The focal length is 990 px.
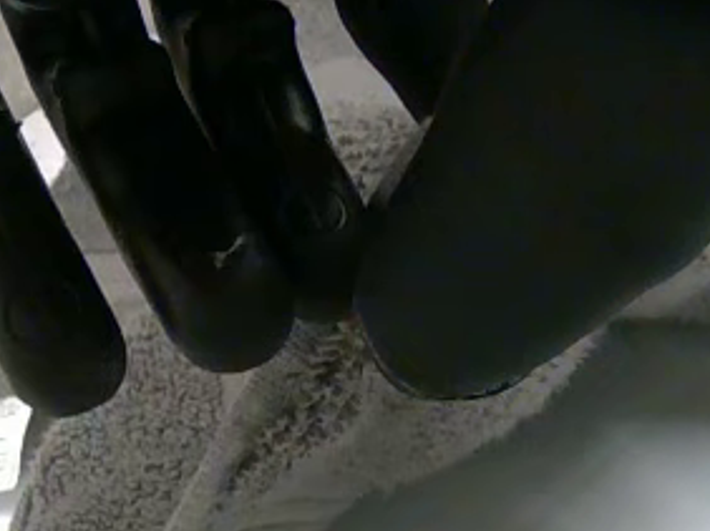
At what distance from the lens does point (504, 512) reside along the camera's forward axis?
193mm

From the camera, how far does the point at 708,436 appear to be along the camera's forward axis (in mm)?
188

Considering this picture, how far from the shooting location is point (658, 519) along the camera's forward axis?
178 mm

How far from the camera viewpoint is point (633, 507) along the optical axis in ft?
0.598

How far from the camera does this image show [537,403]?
0.211 m

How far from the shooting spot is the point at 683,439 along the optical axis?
0.624ft
